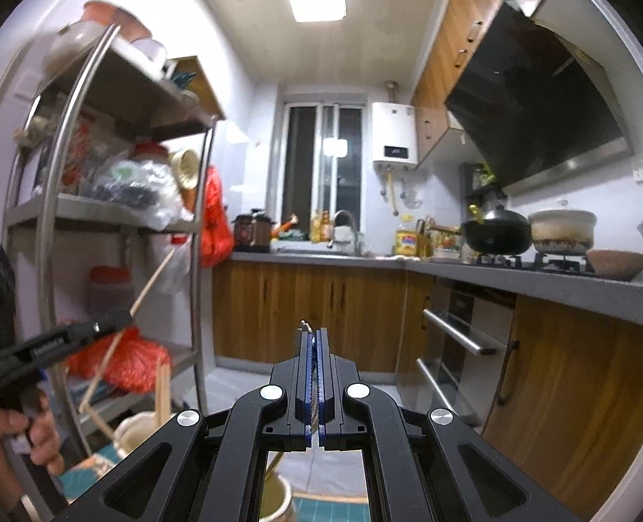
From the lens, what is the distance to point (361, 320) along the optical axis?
154.5cm

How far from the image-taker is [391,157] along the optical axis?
1.902m

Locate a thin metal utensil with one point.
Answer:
(306,327)

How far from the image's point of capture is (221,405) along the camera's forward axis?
119.0cm

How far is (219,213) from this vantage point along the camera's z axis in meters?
1.410

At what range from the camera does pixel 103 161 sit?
0.489m

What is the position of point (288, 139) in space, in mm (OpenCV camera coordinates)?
(-295, -1124, 2289)

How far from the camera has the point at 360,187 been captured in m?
2.234

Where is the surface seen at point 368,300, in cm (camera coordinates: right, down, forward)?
(27.2, 23.2, 154.0)

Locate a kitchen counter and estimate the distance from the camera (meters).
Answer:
[511, 282], 0.436 meters

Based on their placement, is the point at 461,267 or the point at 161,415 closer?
the point at 161,415

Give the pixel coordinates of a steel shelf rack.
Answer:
[193, 265]

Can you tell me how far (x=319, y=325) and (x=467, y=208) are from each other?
1293mm

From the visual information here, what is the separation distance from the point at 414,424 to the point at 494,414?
582 millimetres

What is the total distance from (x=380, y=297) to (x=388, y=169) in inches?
43.22

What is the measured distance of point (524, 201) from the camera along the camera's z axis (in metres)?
1.087

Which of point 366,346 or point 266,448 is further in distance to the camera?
point 366,346

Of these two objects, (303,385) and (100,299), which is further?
(100,299)

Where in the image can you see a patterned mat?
(332, 517)

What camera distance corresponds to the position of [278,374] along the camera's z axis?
9.2 centimetres

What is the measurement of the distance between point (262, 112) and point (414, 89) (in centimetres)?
132.0
